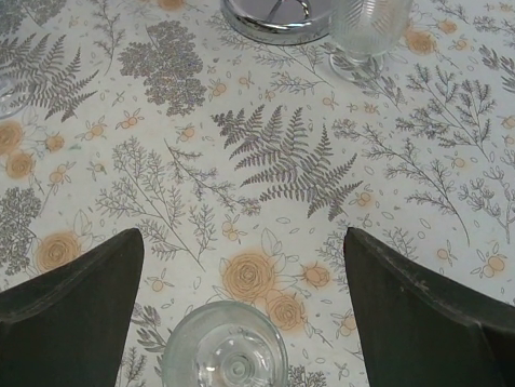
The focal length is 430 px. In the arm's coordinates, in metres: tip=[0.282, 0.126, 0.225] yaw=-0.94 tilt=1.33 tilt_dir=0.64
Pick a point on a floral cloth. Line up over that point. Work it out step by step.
Floral cloth: pixel (197, 135)
Going straight down, the gripper lands at: (261, 326)
Gap right in the picture ≈ -0.060 m
Gap up in the picture ≈ 0.177 m
Picture right, in the arm's axes = (cos(yaw), sin(yaw)) = (cos(-0.94), sin(-0.94)) = (0.590, -0.808)
Picture up, in the arm's axes = (-sin(yaw), cos(yaw)) = (0.808, 0.590)
Move = gap right * picture right + gap up * picture up = -0.060 * (0.590, -0.808) + 0.177 * (0.808, 0.590) = (0.108, 0.153) m
New position = tip + move = (0.282, 0.126) + (0.108, 0.153) = (0.390, 0.279) m
Distance to move = sqrt(0.108^2 + 0.153^2) = 0.187 m
Already lined up (within 0.02 m)? 0.187 >= 0.02, so no
